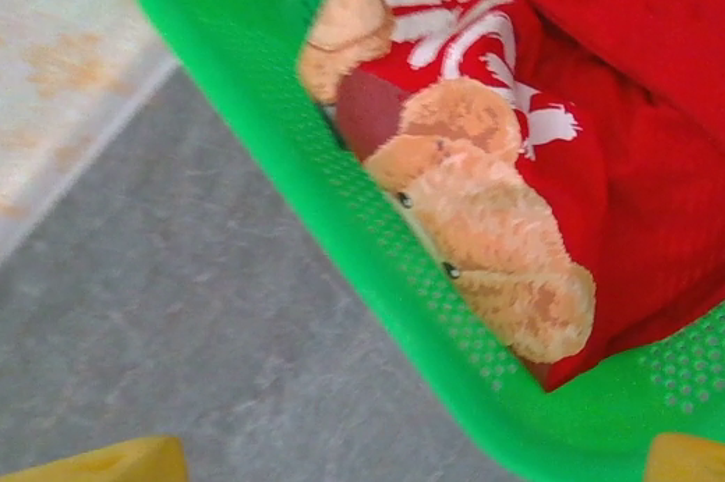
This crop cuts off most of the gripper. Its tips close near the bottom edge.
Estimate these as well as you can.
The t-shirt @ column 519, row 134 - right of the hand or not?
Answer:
yes
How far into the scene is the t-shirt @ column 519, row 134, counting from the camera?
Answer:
8.3 in
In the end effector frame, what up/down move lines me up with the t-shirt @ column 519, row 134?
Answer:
up: 0.9 in
